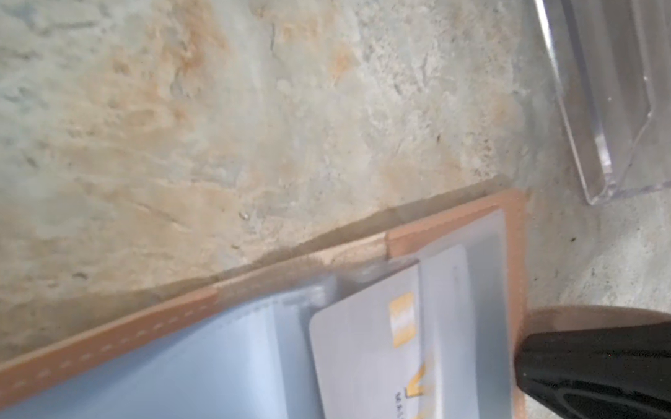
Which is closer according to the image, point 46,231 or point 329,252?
point 46,231

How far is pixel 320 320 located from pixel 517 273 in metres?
0.08

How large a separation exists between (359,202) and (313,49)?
0.105ft

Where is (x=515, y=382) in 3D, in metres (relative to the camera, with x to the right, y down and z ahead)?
(0.061, 0.056, 0.137)

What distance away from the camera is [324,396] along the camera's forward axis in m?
0.09

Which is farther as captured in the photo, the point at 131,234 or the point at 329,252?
the point at 329,252

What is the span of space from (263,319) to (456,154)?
69 mm

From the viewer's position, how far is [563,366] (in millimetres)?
123

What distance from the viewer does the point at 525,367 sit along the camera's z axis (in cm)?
13.3

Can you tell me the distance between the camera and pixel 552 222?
0.15 metres

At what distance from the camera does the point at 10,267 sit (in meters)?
0.06

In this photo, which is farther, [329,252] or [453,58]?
[453,58]

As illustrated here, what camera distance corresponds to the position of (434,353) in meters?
0.11

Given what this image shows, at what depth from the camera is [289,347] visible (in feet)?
0.28

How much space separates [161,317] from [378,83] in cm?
6.8

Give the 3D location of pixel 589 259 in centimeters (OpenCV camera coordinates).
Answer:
(9.9, 2.0, 16.7)

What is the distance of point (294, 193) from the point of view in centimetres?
8.8

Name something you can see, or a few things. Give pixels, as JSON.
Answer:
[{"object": "clear plastic stand", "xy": [642, 91]}]
